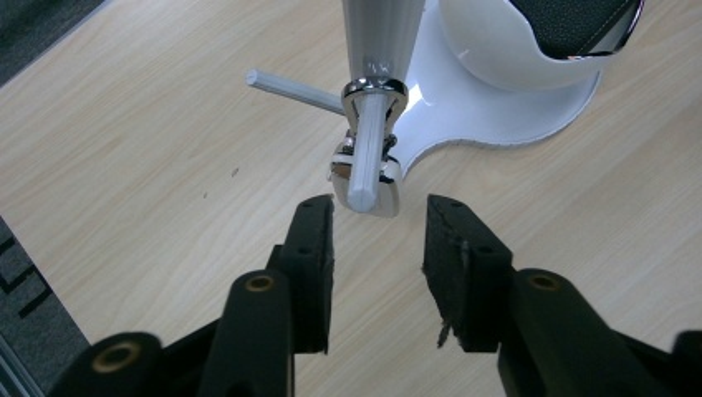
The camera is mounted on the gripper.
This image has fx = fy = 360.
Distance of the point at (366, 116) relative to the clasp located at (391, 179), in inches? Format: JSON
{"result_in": 3.2}

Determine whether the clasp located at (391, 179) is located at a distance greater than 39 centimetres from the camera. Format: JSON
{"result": false}

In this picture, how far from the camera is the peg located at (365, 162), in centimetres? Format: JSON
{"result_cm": 9.4}

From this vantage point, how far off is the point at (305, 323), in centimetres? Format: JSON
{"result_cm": 7.7}

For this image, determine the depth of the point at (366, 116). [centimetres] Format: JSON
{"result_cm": 10.5}

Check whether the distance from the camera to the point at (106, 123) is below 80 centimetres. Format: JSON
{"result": true}

